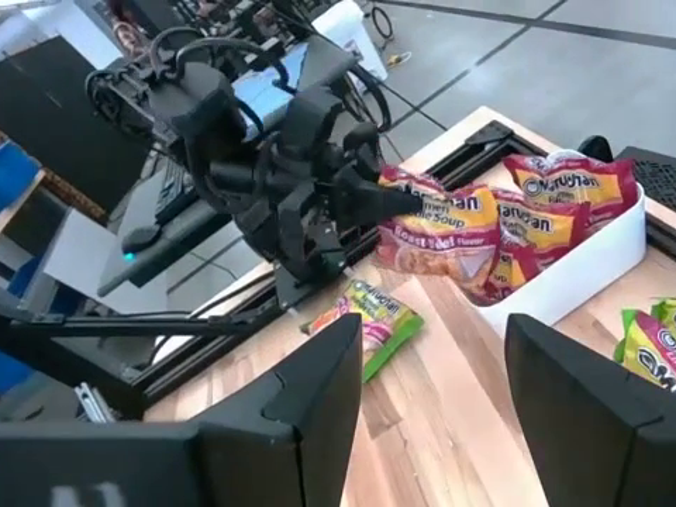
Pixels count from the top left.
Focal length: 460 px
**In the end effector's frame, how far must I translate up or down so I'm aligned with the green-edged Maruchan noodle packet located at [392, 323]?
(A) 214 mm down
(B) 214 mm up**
(A)

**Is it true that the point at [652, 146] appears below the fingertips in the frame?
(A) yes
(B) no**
(B)

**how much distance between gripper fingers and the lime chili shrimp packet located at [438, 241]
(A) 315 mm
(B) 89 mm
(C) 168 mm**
(A)

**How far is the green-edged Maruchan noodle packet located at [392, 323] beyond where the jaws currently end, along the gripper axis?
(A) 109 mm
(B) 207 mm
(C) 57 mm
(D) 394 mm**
(D)

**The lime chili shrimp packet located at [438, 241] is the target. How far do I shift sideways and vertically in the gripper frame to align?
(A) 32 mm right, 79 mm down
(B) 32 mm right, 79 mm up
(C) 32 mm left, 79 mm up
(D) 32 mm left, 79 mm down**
(A)

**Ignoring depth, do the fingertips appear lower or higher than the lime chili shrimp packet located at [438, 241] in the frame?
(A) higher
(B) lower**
(B)

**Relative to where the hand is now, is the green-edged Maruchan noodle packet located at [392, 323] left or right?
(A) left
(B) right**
(A)

